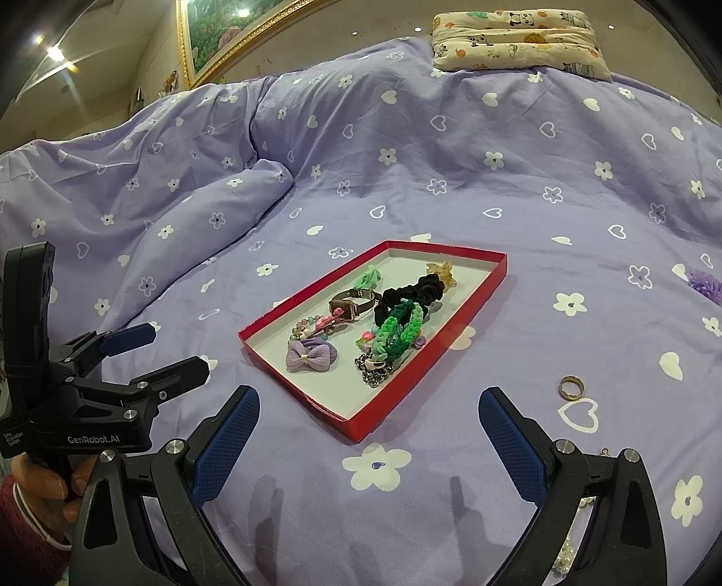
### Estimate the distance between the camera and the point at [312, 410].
Roughly 20 centimetres

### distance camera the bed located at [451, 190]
Roughly 52 centimetres

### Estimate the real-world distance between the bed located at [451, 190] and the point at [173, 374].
Roughly 57 centimetres

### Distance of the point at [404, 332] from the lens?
Roughly 25 centimetres

